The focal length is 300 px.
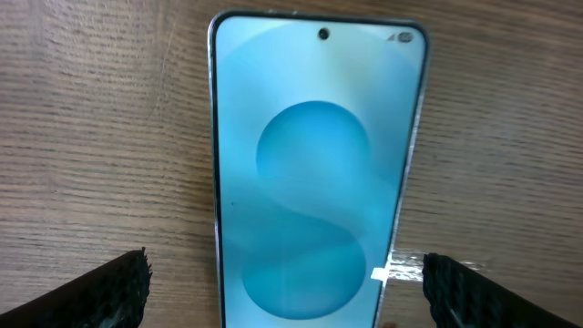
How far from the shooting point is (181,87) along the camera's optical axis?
102 millimetres

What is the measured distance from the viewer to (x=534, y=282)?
147 millimetres

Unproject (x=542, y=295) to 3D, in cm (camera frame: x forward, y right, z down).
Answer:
(15.1, 12.9, 6.7)

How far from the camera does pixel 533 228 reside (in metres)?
0.14

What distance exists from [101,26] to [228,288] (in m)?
0.11

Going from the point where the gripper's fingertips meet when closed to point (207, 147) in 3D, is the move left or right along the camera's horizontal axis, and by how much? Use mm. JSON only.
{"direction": "left", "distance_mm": 31}

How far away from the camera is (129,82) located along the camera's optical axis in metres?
0.10

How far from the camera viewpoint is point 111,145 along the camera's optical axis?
107 millimetres

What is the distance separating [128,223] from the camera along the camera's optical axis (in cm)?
11.7

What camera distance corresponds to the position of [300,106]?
10.0 centimetres

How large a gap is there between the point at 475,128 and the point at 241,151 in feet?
0.30

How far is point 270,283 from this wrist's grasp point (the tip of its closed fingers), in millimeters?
33

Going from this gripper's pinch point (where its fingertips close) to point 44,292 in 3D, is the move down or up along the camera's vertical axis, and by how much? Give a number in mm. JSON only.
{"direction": "down", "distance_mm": 21}

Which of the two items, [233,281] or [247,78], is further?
[233,281]

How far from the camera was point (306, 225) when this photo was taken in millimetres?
115

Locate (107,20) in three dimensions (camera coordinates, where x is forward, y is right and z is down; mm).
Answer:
(94, -59, -46)

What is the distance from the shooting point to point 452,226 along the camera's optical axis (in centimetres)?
13.1

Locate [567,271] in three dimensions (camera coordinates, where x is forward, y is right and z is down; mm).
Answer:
(146, 138, 53)

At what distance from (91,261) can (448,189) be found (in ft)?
0.50

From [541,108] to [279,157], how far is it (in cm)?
10.6

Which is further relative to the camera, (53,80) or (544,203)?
(544,203)

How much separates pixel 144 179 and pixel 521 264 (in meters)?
0.18

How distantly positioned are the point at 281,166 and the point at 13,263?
0.12 m

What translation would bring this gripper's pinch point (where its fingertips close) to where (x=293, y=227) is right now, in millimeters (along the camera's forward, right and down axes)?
(20, 2, -10)
